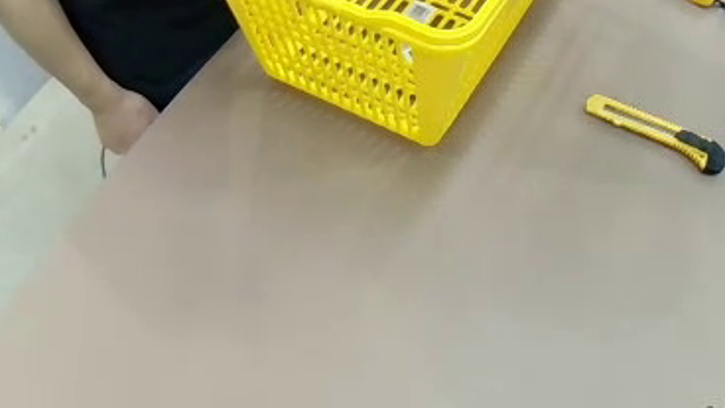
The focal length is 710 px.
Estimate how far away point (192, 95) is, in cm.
65.4
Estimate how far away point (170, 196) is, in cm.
60.3
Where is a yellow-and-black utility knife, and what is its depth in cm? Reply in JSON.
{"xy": [696, 146], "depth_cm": 64.7}
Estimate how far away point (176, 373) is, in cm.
53.0
